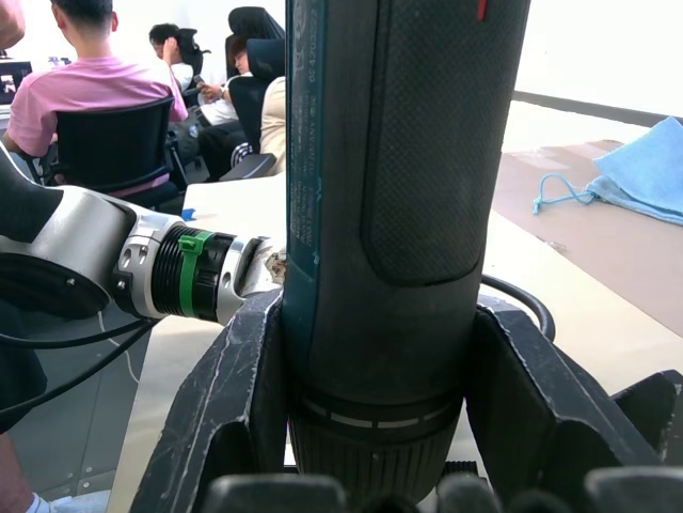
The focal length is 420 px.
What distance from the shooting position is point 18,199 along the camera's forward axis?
0.747 feet

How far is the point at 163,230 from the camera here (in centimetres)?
25.7

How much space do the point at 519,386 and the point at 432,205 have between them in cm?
3.0

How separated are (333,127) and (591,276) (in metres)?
0.413

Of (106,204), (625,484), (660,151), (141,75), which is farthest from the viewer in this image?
(141,75)

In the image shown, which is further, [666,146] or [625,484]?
[666,146]

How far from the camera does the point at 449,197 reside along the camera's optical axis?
0.061m

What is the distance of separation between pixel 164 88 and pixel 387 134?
5.087ft

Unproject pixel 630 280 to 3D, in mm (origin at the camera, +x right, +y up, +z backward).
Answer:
(265, -25, -384)

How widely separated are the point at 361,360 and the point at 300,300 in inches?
0.57

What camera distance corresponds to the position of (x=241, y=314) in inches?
3.06

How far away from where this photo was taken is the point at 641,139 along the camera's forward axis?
58.9 cm

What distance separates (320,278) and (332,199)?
1.3 cm

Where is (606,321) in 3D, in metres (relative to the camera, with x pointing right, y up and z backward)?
(0.210, -0.054, -0.331)

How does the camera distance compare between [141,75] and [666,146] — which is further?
[141,75]

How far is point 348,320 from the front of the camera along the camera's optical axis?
6.8 cm

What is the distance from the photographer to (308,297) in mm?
70

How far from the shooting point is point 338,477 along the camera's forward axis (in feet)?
0.271

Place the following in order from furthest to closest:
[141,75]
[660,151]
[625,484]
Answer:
1. [141,75]
2. [660,151]
3. [625,484]

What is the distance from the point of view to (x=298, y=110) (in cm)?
6.3

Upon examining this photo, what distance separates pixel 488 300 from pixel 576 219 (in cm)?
50.3

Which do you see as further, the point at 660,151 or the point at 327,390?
the point at 660,151

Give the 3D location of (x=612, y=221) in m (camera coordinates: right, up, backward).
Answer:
(0.323, 0.038, -0.499)
